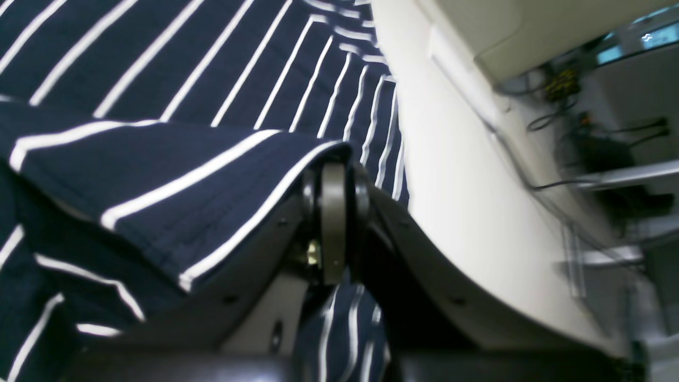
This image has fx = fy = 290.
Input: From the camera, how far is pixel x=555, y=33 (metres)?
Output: Approximately 0.558 m.
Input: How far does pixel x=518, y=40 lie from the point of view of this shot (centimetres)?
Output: Close to 58.9 cm.
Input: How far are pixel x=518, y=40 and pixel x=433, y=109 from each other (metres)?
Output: Best guess: 0.297 m.
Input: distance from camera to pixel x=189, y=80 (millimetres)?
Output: Roughly 229 mm.
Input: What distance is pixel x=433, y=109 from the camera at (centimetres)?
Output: 47.6 cm or so.
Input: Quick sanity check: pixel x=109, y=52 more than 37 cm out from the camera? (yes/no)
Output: no
